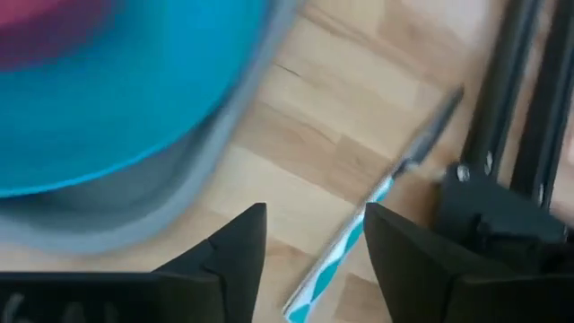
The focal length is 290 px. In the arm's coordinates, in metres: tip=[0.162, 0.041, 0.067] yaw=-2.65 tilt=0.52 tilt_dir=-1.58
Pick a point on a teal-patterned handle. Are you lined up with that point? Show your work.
Teal-patterned handle: at (303, 300)
Spot straight below the gripper: (269, 202)
Error right in the picture ≈ 0.022 m
Error up in the picture ≈ -0.063 m
Picture right, in the arm's axes = (cos(yaw), sin(yaw)) = (cos(-2.65), sin(-2.65)) = (-0.882, -0.472)
Picture up, in the arm's axes = (-sin(yaw), cos(yaw)) = (0.472, -0.882)
Move = error right × picture right + error up × picture up = 0.022 × (-0.882, -0.472) + (-0.063) × (0.472, -0.882) = (-0.049, 0.045) m
Goal = tip + move = (0.162, 0.041) + (-0.049, 0.045) = (0.113, 0.086) m
Distance to move = √((-0.049)² + 0.045²) = 0.067 m
Lined up (within 0.02 m)? 0.067 ≥ 0.02, so no
